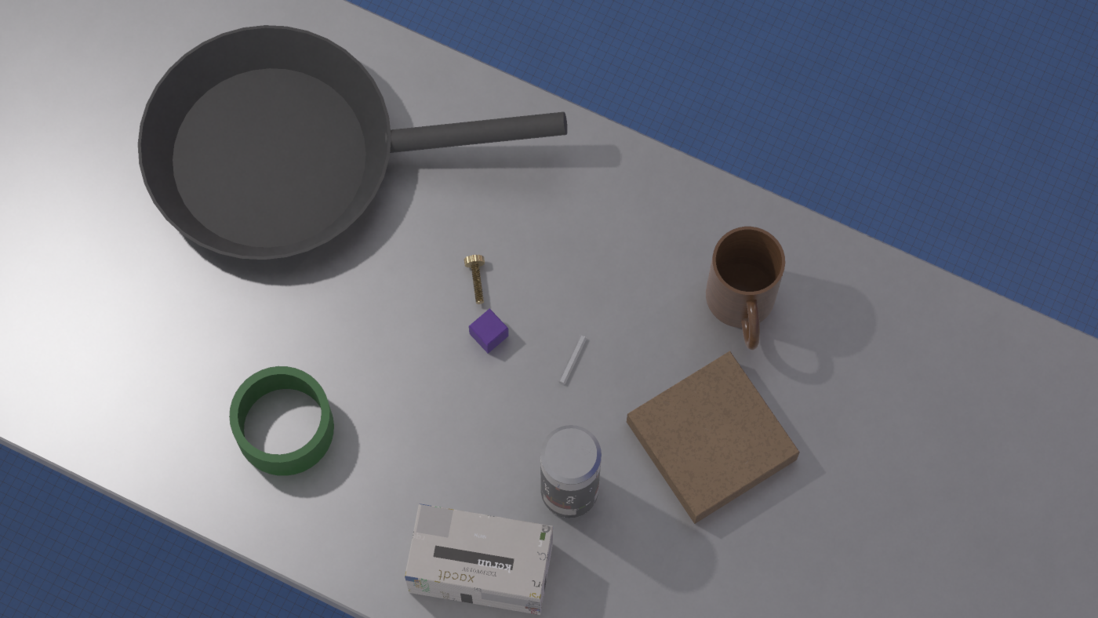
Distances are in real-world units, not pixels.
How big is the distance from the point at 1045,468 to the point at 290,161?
0.77 meters

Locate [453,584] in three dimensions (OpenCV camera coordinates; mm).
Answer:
(-84, 242, 2078)

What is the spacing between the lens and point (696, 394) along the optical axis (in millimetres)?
2176

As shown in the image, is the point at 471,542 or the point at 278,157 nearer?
the point at 471,542

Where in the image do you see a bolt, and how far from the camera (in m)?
(476, 274), 2.231 m

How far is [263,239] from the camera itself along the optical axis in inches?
88.63

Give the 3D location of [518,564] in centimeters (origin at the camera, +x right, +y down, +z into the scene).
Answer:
(-2.7, 22.5, 208.4)

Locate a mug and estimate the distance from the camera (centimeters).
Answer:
(745,279), 223.9 centimeters

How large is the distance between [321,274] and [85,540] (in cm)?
92.0

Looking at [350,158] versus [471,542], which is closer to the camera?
[471,542]

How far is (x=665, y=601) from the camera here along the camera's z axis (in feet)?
7.04

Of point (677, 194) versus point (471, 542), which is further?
point (677, 194)

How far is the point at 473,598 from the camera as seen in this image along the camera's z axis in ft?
6.95

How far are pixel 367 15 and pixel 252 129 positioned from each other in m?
0.16

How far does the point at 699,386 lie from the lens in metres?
2.18

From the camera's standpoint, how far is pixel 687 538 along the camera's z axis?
7.100 feet

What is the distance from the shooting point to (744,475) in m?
2.15

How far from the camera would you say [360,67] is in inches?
89.11

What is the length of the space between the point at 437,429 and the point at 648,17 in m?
1.20
